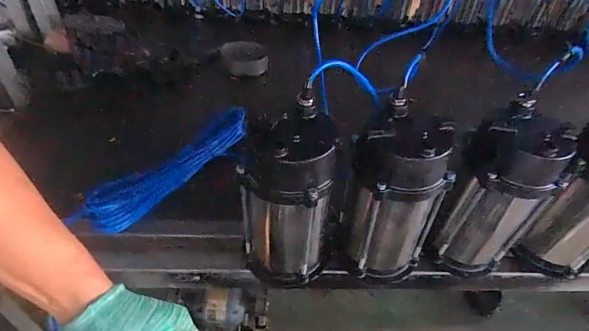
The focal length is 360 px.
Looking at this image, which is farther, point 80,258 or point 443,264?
point 443,264

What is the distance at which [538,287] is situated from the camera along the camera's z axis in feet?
2.075

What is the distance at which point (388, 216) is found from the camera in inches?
18.67

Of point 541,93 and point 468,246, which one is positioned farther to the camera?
point 468,246

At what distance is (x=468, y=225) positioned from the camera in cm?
52.6

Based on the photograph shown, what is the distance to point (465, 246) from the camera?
1.809 feet

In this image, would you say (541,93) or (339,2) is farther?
(339,2)

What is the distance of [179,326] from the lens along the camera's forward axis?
38.4cm

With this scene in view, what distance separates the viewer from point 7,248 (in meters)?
0.325

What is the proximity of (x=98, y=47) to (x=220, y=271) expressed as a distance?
0.700 meters

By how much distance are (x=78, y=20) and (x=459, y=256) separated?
100.0cm

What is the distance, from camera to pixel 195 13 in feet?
4.026

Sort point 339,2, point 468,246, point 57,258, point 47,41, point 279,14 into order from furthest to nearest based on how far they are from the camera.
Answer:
point 279,14 > point 339,2 > point 47,41 > point 468,246 > point 57,258

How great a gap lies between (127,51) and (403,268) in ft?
2.723

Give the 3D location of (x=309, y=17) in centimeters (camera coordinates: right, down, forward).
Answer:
(5.2, -51.1, 126.5)

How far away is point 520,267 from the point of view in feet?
1.934

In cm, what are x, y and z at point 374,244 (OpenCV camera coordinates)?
(11.6, 11.4, 52.0)

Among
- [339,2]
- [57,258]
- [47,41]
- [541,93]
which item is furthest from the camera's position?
[339,2]

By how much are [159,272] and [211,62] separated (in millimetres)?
658

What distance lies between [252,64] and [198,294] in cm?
64.7

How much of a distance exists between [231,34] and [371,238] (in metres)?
0.945

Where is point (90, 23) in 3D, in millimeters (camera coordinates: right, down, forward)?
(-502, -350, 912)

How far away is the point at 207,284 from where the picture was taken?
593 millimetres
